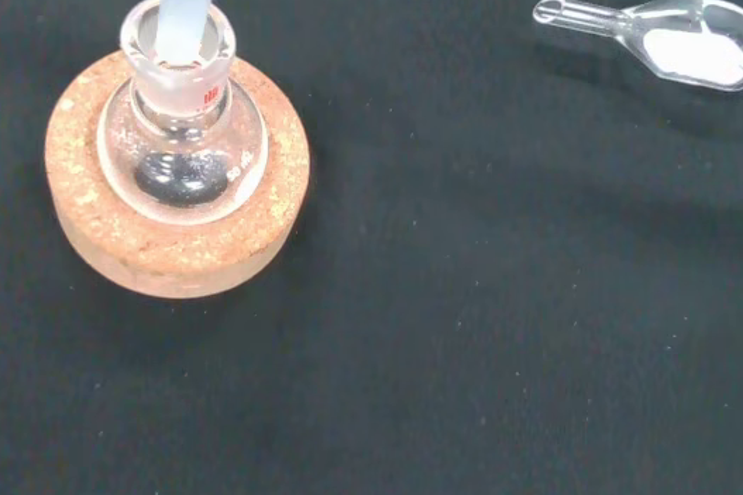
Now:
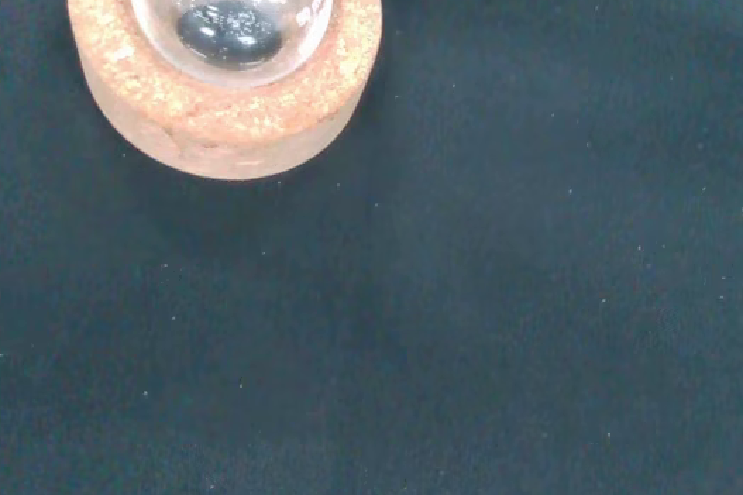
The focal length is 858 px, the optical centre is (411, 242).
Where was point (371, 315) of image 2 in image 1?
[279, 429]
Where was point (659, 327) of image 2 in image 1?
[531, 445]
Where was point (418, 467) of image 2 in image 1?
out of view
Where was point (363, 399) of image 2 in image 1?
out of view
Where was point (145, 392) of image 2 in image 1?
out of view
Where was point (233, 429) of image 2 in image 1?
out of view
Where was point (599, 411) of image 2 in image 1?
out of view
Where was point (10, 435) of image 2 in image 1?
out of view
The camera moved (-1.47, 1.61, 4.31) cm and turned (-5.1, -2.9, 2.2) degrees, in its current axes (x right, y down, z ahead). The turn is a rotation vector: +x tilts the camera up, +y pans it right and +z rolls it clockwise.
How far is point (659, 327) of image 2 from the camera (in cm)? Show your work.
Same point in image 1: (531, 445)
Lens distortion: small
Corrected for the turn = (531, 445) rotated by (5.1, 2.9, -2.2) degrees = (579, 362)
Shift in x = 579 - 659 = -80 px
Pixels from centre = 579 - 411 = 168 px
Depth = (focal length * move right - pixels from centre * move ahead) / shift = (858 * (-1.47) - 168 * 4.31) / (-80) = (-1261.26 - 724.08) / (-80) = -1985.34 / (-80) = 24.8 cm
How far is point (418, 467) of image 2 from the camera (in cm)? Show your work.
Same point in image 1: out of view, so can't triangulate
Depth: about 22.7 cm
